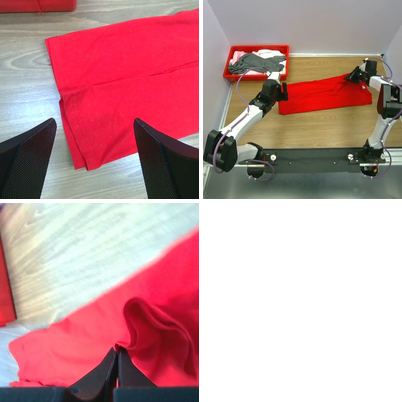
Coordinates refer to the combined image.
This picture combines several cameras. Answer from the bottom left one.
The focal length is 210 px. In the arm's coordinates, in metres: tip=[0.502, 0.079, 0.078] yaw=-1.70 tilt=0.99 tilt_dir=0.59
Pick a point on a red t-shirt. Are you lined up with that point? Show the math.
Red t-shirt: at (161, 328)
Spot straight below the gripper: (141, 343)
Error right in the image: about 0.008 m
Error up in the image: about 0.011 m
Image right, in the arm's axes = (cos(yaw), sin(yaw)) = (cos(-1.70), sin(-1.70)) = (-0.129, -0.992)
Image up, in the arm's axes = (-sin(yaw), cos(yaw)) = (0.992, -0.129)
Move = error right * image right + error up * image up = 0.008 * (-0.129, -0.992) + 0.011 * (0.992, -0.129) = (0.010, -0.009) m
Target = tip + move = (0.502, 0.079) + (0.010, -0.009) = (0.512, 0.070) m
Distance to move = sqrt(0.010^2 + (-0.009)^2) = 0.013 m
Lined up (within 0.02 m)? 0.013 < 0.02, so yes
